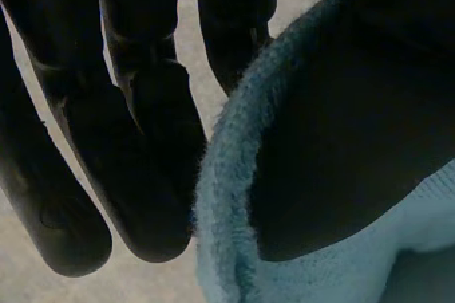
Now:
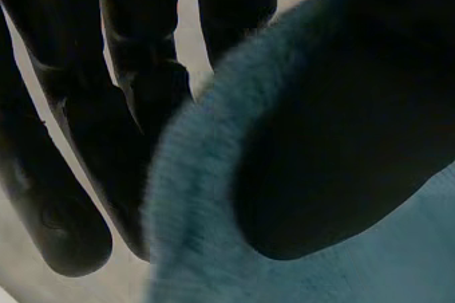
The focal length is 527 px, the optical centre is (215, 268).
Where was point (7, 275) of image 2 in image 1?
out of view
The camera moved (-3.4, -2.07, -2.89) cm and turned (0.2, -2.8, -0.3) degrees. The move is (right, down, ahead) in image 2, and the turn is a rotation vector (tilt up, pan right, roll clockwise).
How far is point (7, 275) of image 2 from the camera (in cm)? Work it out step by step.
Match in image 1: out of view, so can't triangulate
Estimated depth ≈ 65.5 cm
